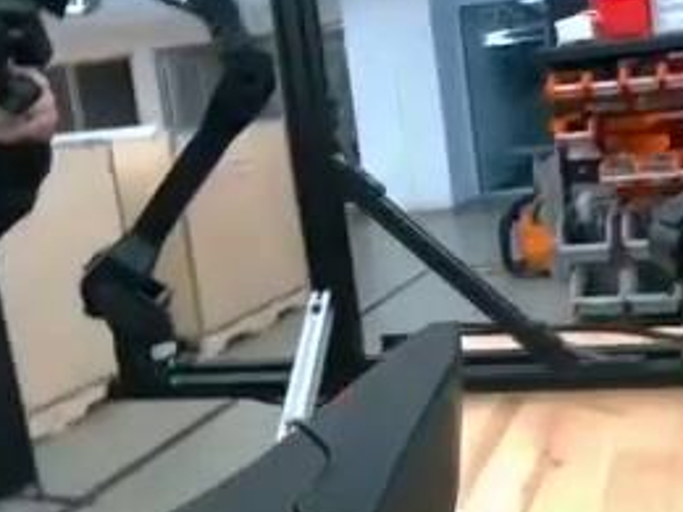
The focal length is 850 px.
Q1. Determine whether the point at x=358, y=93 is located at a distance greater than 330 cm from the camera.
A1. Yes.

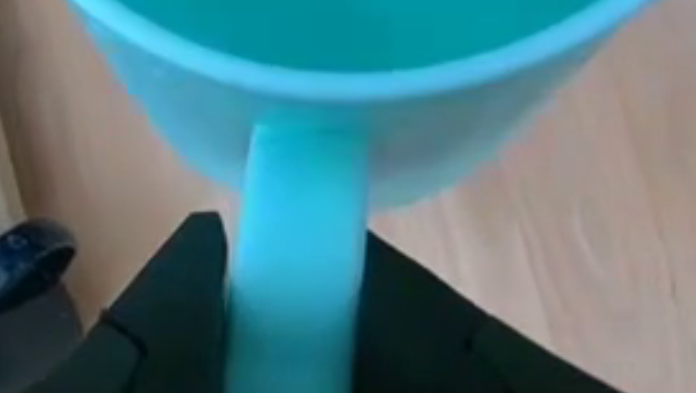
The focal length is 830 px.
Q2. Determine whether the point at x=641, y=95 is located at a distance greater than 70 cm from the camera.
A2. No.

